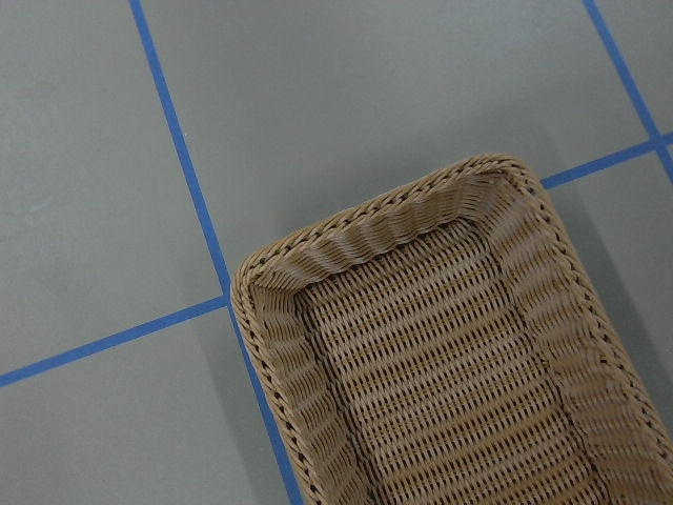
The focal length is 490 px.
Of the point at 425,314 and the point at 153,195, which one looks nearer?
the point at 425,314

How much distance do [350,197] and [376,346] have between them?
133 millimetres

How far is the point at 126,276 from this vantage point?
17.26 inches

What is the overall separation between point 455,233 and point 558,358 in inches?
5.03

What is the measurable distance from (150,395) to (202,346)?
0.06 m

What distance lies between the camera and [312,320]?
411 mm

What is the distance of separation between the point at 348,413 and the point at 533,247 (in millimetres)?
197

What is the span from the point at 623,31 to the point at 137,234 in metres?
0.48

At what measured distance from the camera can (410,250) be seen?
0.42 m

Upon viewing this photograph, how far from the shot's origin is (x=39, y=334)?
17.15 inches

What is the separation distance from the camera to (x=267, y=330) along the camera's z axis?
37.1 centimetres

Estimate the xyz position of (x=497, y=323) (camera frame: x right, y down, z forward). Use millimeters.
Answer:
(134, 57, 404)

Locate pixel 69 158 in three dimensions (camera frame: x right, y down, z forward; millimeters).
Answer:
(-250, -90, 458)

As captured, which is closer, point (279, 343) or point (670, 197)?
point (279, 343)

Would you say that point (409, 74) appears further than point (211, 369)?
Yes

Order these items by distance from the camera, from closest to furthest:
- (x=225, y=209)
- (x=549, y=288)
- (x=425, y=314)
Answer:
1. (x=549, y=288)
2. (x=425, y=314)
3. (x=225, y=209)

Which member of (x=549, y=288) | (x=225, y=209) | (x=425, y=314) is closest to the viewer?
(x=549, y=288)

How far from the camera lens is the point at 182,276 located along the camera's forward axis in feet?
1.43

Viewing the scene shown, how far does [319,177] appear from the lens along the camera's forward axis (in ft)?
1.45

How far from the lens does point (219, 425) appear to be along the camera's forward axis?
41.4cm

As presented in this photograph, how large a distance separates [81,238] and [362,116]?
0.918 feet

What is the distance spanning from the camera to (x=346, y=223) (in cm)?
36.7

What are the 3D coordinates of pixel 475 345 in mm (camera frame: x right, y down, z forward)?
(115, 75, 401)
